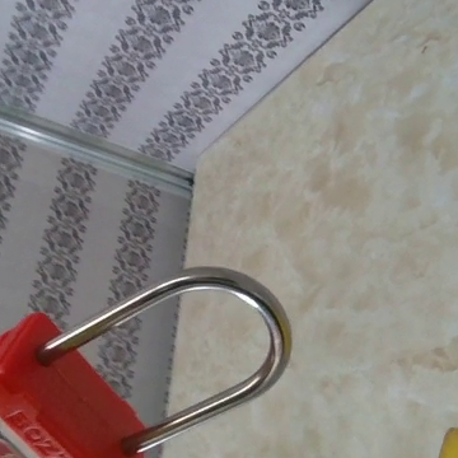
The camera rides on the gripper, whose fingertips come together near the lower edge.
Ignoring sideways offset, the thin shackle is ahead of the fingertips along the gripper's pointing direction by 1.7 cm.
The planar move that aligns the end effector with the thin shackle is 0.3 cm right and 2.8 cm up.
The lateral correction needed for the red padlock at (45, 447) is to the left.
The red padlock lies at roughly 9.4 cm from the camera.
